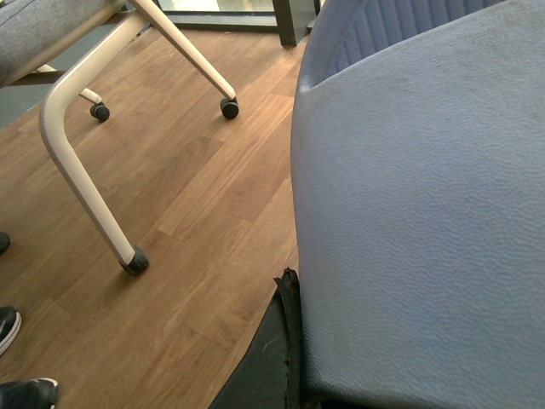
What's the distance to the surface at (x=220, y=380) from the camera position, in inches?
20.9 inches
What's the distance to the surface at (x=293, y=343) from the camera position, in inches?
2.5 inches
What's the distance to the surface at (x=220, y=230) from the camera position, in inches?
28.5 inches
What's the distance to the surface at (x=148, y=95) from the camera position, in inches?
46.9 inches
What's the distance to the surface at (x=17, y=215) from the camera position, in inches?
35.9 inches
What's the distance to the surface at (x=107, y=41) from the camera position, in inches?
21.2 inches
